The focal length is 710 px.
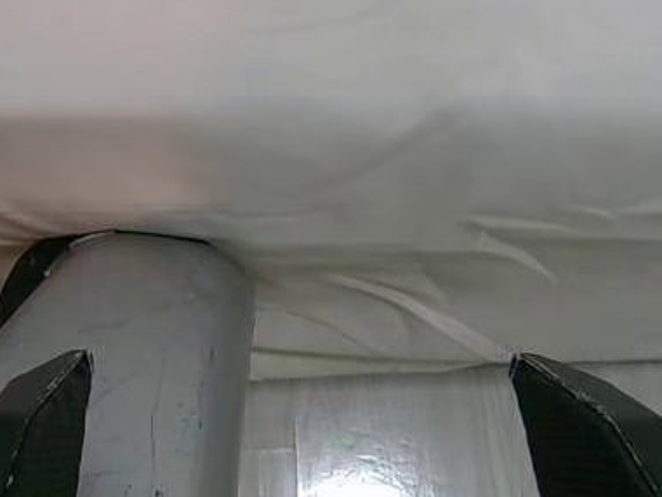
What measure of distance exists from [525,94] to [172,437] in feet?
0.375

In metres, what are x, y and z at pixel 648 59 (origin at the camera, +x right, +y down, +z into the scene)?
(0.074, -0.044, 0.176)

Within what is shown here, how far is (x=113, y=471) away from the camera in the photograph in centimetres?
12.7

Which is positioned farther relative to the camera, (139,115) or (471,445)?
(471,445)

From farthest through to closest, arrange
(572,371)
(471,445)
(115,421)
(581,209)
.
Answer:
(471,445), (581,209), (115,421), (572,371)

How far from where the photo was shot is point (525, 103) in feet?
0.585

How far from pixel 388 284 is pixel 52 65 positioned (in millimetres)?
165

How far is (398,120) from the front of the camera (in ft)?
0.578

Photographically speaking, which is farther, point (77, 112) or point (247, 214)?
point (247, 214)

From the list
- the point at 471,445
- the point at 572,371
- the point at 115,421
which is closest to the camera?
the point at 572,371

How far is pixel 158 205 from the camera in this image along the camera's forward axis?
0.200 metres

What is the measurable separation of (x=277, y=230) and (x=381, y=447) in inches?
12.06

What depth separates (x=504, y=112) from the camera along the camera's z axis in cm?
17.9

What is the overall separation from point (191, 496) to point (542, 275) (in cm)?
18.4

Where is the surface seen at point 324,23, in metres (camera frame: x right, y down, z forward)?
(-0.002, -0.051, 0.165)

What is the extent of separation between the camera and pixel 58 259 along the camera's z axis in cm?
20.5

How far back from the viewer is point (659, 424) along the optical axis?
3.53 inches

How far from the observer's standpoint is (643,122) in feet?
0.621

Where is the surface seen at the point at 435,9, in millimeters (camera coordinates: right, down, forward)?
(24, -55, 170)

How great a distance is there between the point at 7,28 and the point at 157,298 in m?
0.074

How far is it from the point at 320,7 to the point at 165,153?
0.170 feet

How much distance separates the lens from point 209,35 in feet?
0.522

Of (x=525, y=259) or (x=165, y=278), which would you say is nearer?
(x=165, y=278)
